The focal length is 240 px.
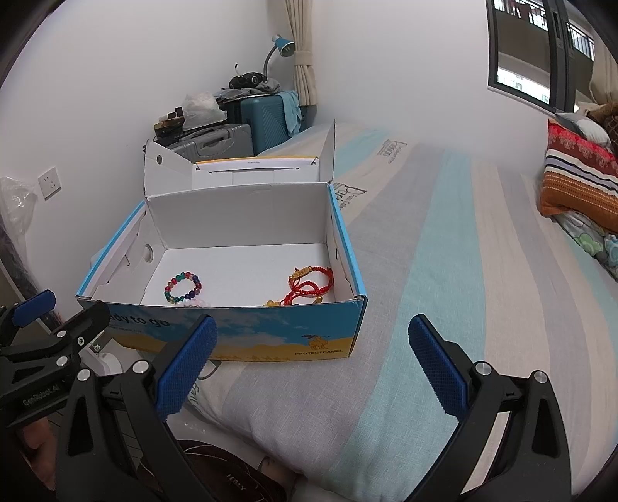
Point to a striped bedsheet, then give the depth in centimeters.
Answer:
(444, 294), 33.4 centimeters

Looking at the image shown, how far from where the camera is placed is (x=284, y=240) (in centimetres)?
42.3

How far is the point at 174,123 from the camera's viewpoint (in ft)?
2.370

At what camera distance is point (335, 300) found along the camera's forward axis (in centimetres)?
33.4

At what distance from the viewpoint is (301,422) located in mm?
205

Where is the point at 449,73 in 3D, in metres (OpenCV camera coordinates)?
(0.669, -0.885, 0.792)

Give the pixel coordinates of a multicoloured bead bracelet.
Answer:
(182, 287)

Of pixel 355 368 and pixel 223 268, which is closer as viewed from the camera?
pixel 355 368

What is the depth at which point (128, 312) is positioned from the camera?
185 mm

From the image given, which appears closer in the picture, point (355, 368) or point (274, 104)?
point (355, 368)

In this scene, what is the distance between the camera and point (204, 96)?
2.436 ft

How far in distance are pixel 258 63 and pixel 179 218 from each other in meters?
1.248

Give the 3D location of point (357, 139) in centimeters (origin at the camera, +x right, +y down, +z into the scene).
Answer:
(20.3, -52.9, 102.9)

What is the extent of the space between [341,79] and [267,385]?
1.394m

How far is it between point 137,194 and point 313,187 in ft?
2.871

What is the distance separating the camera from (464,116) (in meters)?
0.879

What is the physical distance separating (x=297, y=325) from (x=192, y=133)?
0.906 meters

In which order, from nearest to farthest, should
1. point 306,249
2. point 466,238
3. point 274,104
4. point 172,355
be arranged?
point 172,355 < point 306,249 < point 466,238 < point 274,104

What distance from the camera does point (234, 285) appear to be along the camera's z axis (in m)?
0.350
